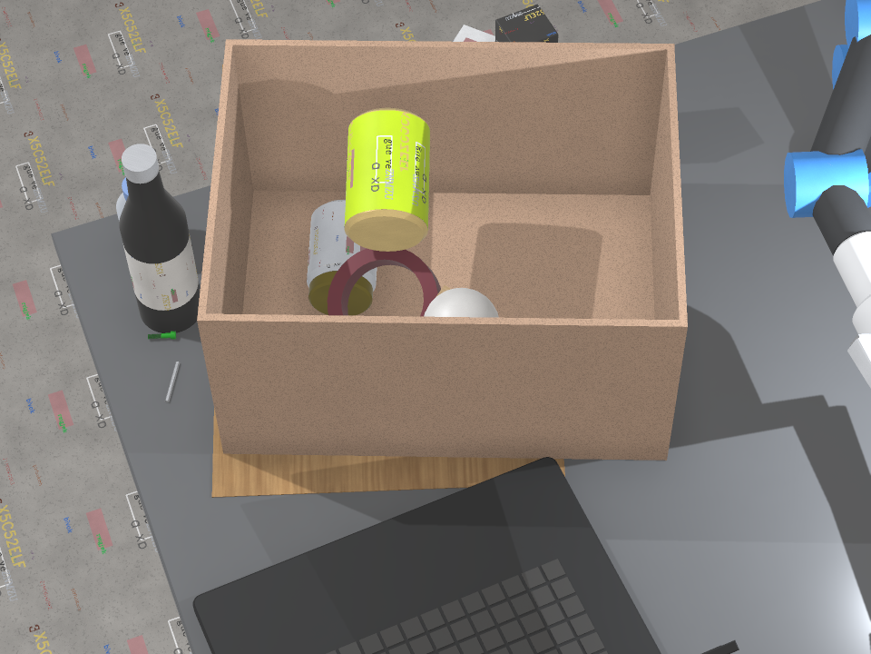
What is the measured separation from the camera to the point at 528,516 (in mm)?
1872

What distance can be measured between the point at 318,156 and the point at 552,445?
37.0cm

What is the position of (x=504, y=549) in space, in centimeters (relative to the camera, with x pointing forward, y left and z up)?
(185.5, -6.0, -19.3)

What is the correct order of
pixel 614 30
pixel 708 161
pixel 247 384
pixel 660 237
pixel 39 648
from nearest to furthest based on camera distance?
pixel 247 384 < pixel 660 237 < pixel 708 161 < pixel 39 648 < pixel 614 30

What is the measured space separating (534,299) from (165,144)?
1.227 m

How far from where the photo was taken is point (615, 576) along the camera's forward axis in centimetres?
183.9

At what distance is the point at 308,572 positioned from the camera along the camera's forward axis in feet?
6.053

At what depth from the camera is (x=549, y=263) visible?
202.9 cm

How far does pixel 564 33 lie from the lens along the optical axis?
3.213 meters

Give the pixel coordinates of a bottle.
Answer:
(157, 246)

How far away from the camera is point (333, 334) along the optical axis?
175.3cm

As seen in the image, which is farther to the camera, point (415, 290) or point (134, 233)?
point (415, 290)

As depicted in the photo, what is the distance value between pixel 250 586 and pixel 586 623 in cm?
29.1

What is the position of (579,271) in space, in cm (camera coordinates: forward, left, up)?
(202.4, -13.7, 5.3)

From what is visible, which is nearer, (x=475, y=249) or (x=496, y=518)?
(x=496, y=518)

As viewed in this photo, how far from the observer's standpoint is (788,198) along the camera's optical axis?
6.061 ft

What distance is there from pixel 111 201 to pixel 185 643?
0.707 m

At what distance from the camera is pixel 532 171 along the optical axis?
2.044 meters
